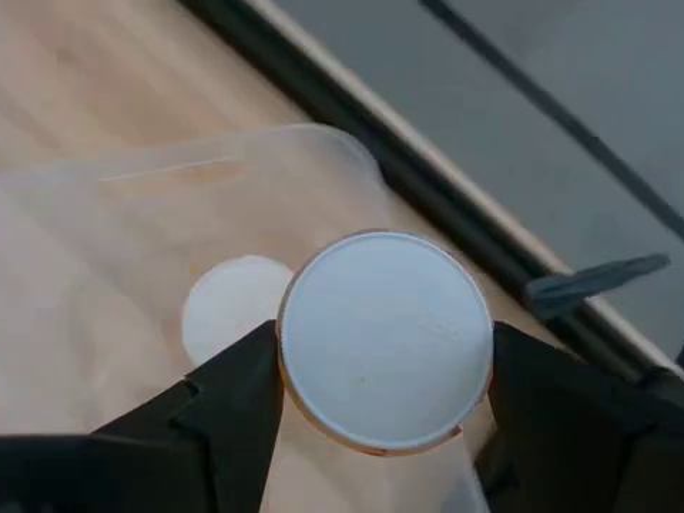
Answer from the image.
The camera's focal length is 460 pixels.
1. Check whether pixel x=358, y=147 lies at a greater depth than the amber medicine bottle at x=385, y=339. Yes or no?
Yes.
2. Does the camera see pixel x=311, y=180 from a shorter distance than pixel x=89, y=268? Yes or no?
No.
3. Guess how far pixel x=314, y=355 is from the lens. (Unit: millimeters) Reply in plain English.
I'd say 92 millimeters.
4. Estimate the real-world distance between pixel x=552, y=77 and the amber medicine bottle at x=385, y=339. (Unit: millimeters) Reply in plain English.
It comes to 1275 millimeters.
5. What's the camera's distance to pixel x=33, y=87 in millimeters? Reply in plain English.
237 millimeters or so.
6. Depth of pixel x=552, y=77 from the viewer in millimeters? Reply in plain English.
It's 1157 millimeters away.
7. How much is the distance from pixel x=418, y=110 to pixel x=311, y=180 in millimeters? Reply in plain English.
Around 828 millimeters.
8. Camera-to-pixel x=418, y=110 range in millimeters? Reply in plain English.
Roughly 1013 millimeters from the viewpoint.
